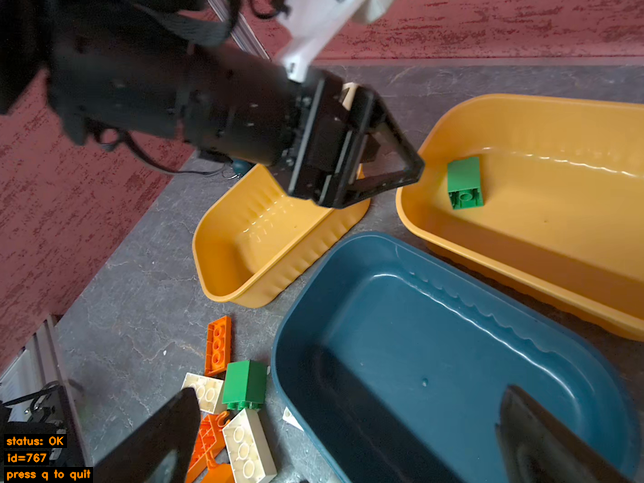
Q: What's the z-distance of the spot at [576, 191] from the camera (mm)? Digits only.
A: 273
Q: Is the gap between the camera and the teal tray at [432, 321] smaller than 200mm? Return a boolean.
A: False
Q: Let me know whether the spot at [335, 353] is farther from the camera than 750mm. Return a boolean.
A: False
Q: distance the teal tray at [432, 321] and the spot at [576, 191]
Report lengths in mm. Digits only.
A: 179
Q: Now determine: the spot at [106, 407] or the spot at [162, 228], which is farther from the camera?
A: spot at [162, 228]
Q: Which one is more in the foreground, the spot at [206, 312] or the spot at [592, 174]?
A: spot at [592, 174]
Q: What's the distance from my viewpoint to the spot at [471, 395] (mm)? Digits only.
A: 248
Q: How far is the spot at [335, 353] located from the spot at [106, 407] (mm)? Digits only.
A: 377
